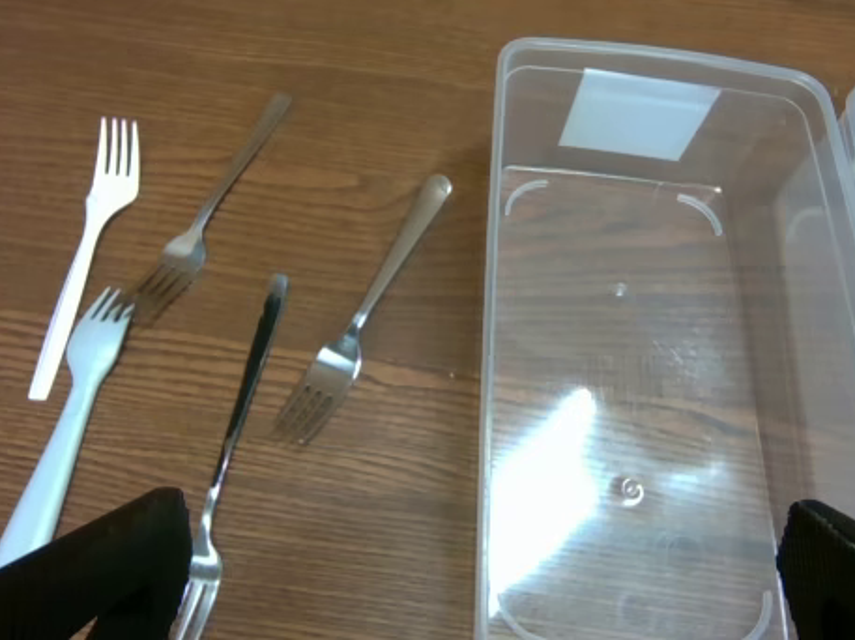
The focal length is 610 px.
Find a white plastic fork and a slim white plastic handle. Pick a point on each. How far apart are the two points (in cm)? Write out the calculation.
White plastic fork: pixel (118, 156), depth ≈ 37.5 cm
Slim white plastic handle: pixel (94, 225), depth ≈ 35.4 cm
Gap across the image ≈ 4.6 cm
Depth gap = 37.5 − 35.4 = 2.1 cm
Total distance = √(gap across the image² + depth gap²) = √(4.6² + 2.1²) = 5.1 cm
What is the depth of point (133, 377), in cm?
32.3
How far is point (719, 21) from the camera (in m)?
0.495
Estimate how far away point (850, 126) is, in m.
0.327
